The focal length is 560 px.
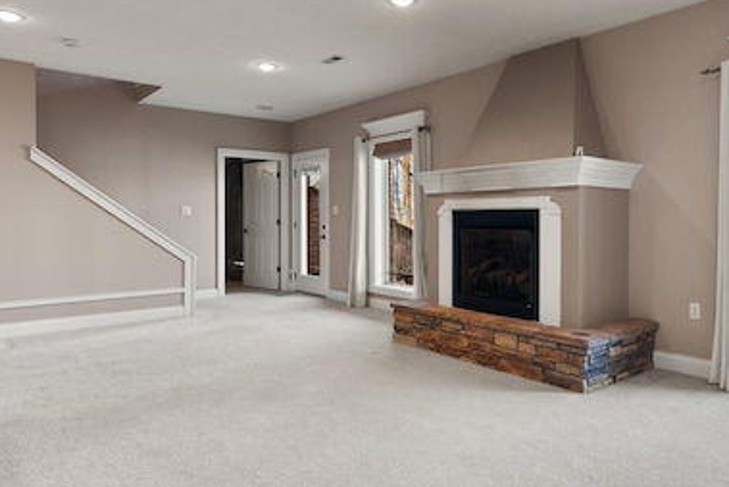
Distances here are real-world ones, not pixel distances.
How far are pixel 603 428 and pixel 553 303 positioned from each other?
4.06ft

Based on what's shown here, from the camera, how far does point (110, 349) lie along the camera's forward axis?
5101mm

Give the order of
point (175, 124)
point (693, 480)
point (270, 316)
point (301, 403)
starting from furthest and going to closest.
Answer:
point (175, 124) > point (270, 316) > point (301, 403) > point (693, 480)

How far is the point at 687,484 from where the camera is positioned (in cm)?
220

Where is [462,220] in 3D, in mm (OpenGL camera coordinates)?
(871, 203, -4831)

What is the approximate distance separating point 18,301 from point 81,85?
111 inches

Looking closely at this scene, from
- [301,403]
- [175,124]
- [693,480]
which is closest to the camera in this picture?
[693,480]

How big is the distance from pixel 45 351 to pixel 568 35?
4.97 metres

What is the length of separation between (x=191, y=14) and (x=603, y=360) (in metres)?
3.76

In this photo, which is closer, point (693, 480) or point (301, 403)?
point (693, 480)

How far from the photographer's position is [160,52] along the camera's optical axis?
528 centimetres

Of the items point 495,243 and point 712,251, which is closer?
point 712,251

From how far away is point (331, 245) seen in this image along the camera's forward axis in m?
7.78

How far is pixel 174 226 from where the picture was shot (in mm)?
7930

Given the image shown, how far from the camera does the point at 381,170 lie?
697 centimetres

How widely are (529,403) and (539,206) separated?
1.48 metres

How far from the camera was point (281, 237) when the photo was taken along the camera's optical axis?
28.4 ft

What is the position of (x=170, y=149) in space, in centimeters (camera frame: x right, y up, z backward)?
(-250, 126, -788)

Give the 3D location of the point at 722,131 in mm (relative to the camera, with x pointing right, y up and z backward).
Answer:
(2312, 721, -3341)

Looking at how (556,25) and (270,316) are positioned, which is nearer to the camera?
(556,25)

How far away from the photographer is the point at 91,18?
444 centimetres

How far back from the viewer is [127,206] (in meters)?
7.62

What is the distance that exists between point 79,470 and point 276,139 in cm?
647
